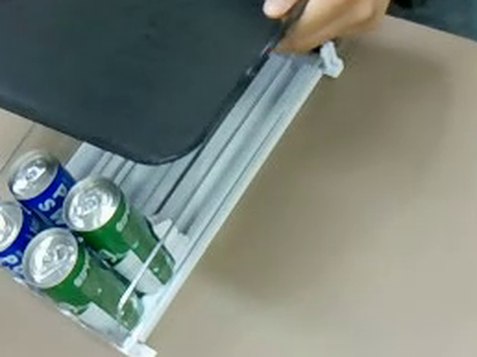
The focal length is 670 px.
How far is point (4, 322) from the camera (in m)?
0.67
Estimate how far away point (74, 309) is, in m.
0.56
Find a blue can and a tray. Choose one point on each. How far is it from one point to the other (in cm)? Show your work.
Blue can: pixel (39, 182), depth ~ 55.4 cm
Tray: pixel (122, 34), depth ~ 52.1 cm
Gap in the image plane ~ 14.2 cm
Depth gap = 55.4 - 52.1 = 3.3 cm
Total distance = sqrt(gap in the image plane**2 + depth gap**2) = sqrt(14.2**2 + 3.3**2) = 14.6 cm
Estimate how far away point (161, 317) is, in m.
0.62
